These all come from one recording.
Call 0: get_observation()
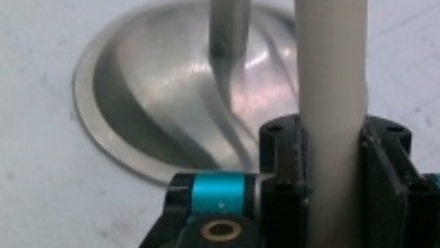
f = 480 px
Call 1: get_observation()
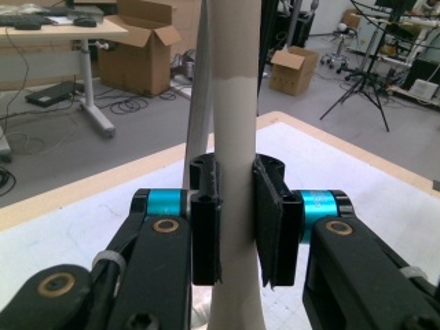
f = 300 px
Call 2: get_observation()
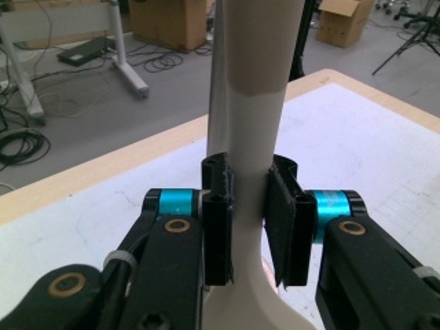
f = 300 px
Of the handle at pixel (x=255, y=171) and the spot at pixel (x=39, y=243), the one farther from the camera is the spot at pixel (x=39, y=243).
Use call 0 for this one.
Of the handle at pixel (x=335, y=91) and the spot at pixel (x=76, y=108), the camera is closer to the handle at pixel (x=335, y=91).
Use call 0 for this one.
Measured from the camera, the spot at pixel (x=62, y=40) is 10.7 in away.
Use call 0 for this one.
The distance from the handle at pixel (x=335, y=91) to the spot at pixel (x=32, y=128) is 7.1 in.
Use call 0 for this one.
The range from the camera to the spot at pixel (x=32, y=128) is 9.0 in.
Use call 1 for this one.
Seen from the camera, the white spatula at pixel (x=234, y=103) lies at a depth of 3.4 in.
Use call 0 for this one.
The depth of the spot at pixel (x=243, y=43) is 9.2 in.
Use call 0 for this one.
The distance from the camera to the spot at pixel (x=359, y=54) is 3.3 in.
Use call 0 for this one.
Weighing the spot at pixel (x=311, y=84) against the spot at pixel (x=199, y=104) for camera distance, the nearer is the spot at pixel (x=311, y=84).
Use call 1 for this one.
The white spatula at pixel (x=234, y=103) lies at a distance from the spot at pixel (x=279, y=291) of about 14.4 in.
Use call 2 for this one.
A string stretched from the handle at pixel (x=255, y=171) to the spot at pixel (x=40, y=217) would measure 14.5 in.
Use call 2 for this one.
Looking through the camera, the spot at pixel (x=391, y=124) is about 22.8 in away.
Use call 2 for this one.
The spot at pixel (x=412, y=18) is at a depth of 127.9 in.
